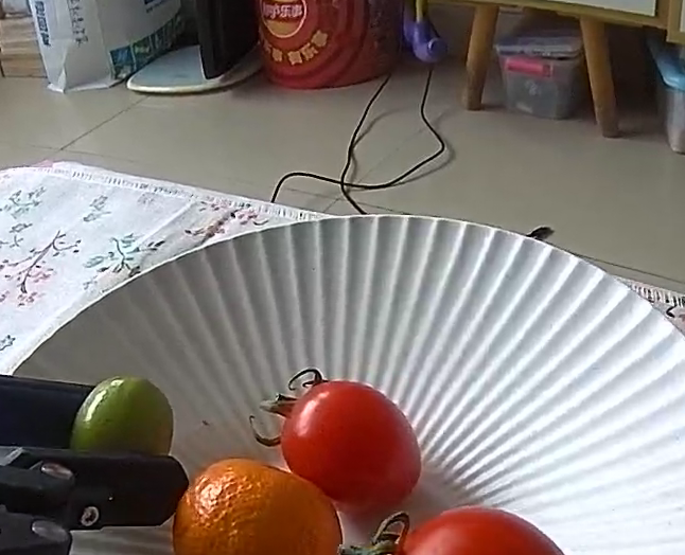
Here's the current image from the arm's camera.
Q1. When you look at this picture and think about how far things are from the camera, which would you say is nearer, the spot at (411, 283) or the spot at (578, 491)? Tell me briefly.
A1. The spot at (578, 491).

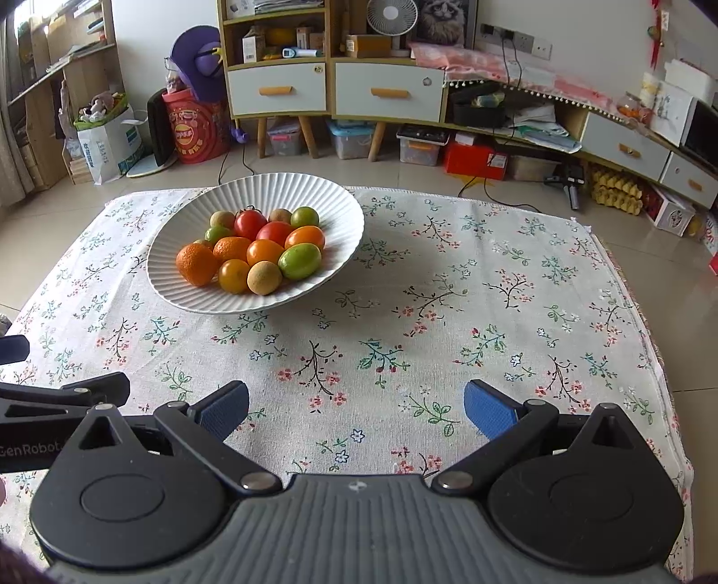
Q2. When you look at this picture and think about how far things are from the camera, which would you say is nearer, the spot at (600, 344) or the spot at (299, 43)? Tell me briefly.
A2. The spot at (600, 344).

